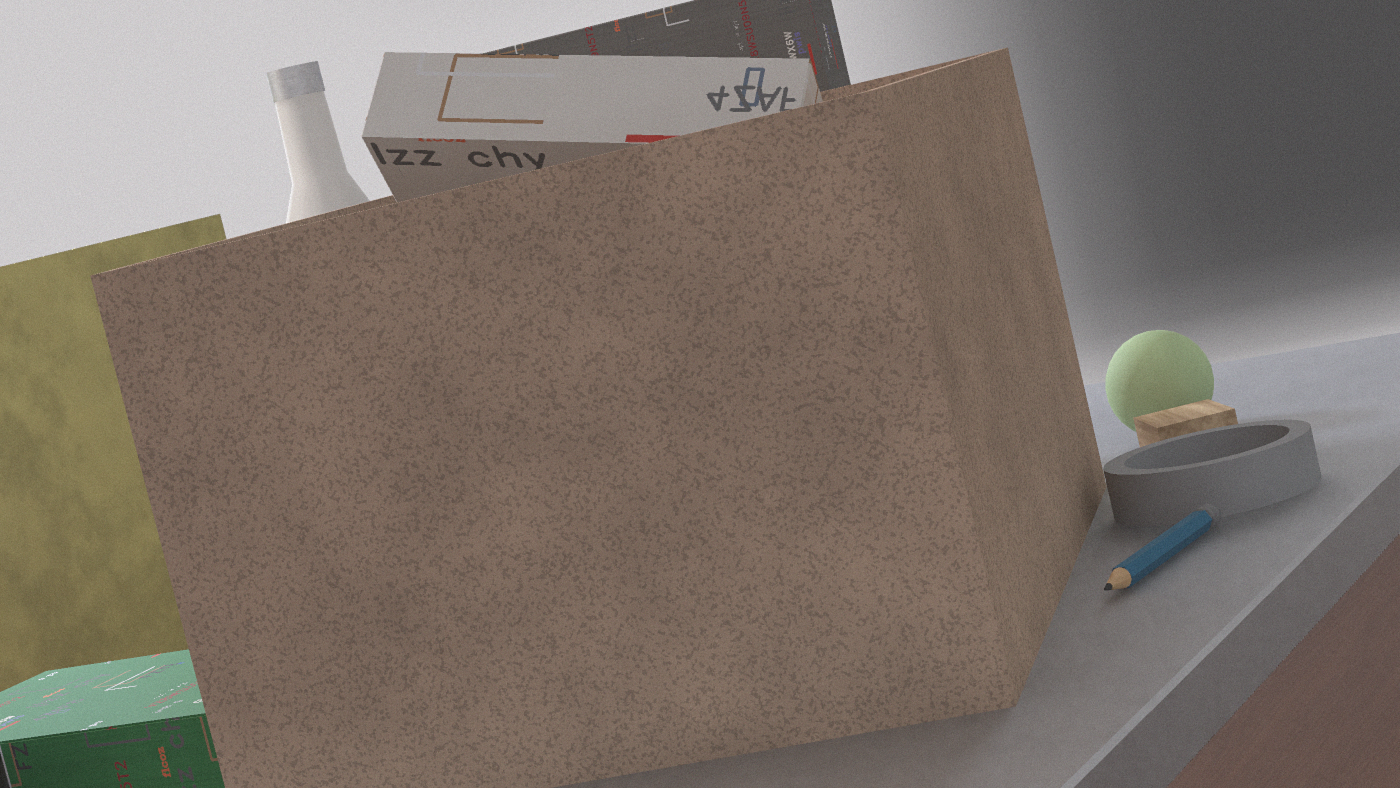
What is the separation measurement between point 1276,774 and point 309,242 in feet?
7.309

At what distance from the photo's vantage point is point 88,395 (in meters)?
1.847

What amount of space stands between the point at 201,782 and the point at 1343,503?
0.496 m

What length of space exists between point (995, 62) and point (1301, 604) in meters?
0.316

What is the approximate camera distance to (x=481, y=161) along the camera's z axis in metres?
1.041

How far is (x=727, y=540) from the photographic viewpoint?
0.963m

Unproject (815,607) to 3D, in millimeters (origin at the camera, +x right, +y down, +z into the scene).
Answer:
(41, 75, 959)

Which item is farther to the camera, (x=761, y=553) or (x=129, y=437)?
(x=129, y=437)

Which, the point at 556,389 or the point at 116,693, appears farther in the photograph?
the point at 116,693

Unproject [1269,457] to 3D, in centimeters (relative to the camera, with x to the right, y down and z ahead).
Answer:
(25.0, 2.8, 119.3)

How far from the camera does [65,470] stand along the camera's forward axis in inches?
71.49

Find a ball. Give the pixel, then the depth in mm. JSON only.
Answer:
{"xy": [1157, 375], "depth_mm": 1407}

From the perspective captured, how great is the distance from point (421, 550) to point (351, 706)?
0.067 meters

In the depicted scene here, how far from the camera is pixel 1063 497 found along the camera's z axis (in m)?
1.176

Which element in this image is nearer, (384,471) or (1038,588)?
(384,471)

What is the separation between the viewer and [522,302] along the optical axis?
96.6 centimetres

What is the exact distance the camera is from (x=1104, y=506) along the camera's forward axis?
4.209ft

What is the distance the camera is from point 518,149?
3.375 ft
